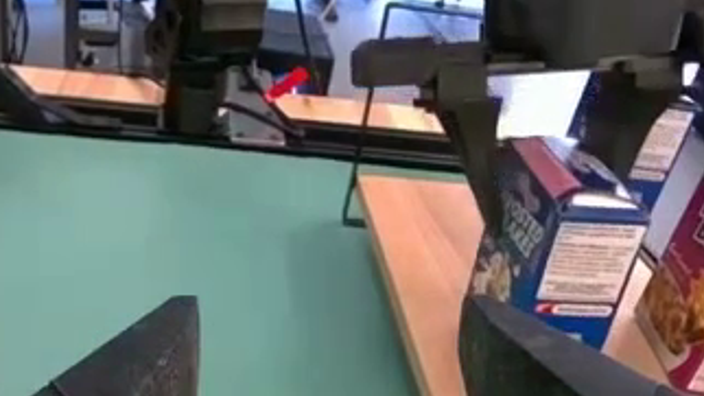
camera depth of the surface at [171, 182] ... 58.3 cm
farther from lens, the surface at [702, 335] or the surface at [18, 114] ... the surface at [18, 114]
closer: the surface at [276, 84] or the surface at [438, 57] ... the surface at [438, 57]
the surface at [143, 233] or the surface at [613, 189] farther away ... the surface at [143, 233]
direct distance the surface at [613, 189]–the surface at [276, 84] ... 44.7 cm
